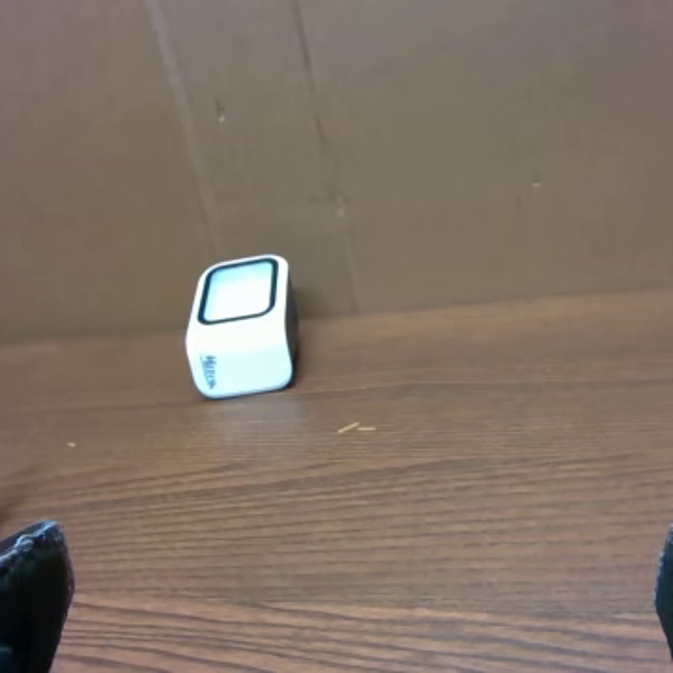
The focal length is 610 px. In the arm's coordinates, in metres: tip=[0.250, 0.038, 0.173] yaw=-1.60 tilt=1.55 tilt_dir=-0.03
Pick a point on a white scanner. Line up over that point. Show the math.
White scanner: pixel (240, 326)
Where the gripper would land: below the picture
Error right in the picture ≈ -0.132 m
Error up in the picture ≈ 0.403 m
Picture right, in the arm's axes = (cos(yaw), sin(yaw)) = (cos(-1.60), sin(-1.60)) = (-0.029, -1.000)
Picture up, in the arm's axes = (-sin(yaw), cos(yaw)) = (1.000, -0.029)
Move = error right × picture right + error up × picture up = -0.132 × (-0.029, -1.000) + 0.403 × (1.000, -0.029) = (0.407, 0.120) m
Goal = tip + move = (0.250, 0.038) + (0.407, 0.120) = (0.657, 0.158) m
Length of the move = √(0.407² + 0.120²) = 0.424 m
Lined up before the move (within 0.02 m)? 0.424 ≥ 0.02, so no
